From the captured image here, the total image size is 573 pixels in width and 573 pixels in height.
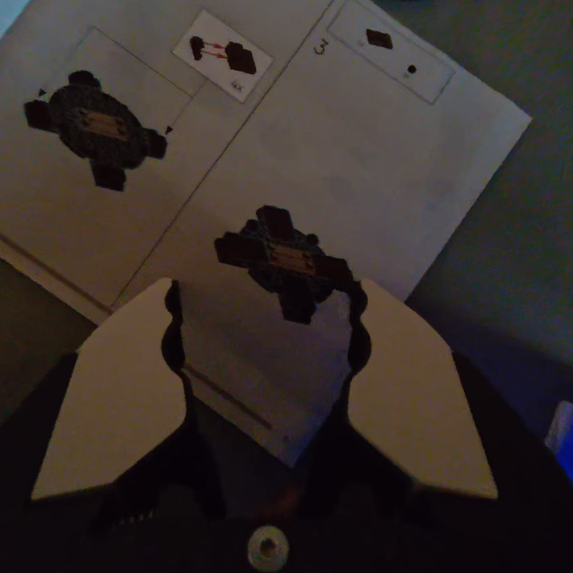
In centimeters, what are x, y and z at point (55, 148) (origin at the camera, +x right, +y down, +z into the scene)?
(-9.4, -5.6, 14.2)

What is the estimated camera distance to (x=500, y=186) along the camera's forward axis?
152 mm

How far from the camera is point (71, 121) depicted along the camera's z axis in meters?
0.143

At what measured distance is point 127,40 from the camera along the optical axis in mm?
148

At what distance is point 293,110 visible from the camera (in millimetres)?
150

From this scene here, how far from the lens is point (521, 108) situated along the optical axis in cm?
15.6

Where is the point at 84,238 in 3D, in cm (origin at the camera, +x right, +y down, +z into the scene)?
(-8.3, -1.9, 14.0)

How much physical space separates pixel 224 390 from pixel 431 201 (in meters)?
0.115

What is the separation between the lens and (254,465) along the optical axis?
0.136m

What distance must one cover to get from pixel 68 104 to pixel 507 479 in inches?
7.36

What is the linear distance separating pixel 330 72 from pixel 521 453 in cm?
14.9

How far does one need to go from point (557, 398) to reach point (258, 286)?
131 millimetres

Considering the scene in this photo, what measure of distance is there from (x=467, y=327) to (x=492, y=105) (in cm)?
9.3

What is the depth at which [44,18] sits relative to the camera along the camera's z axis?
14.6cm

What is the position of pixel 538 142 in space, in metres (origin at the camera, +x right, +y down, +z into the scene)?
(0.104, -0.059, 0.155)

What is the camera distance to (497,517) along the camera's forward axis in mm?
56

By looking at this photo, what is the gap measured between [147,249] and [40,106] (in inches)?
2.87

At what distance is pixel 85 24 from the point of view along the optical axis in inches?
5.79
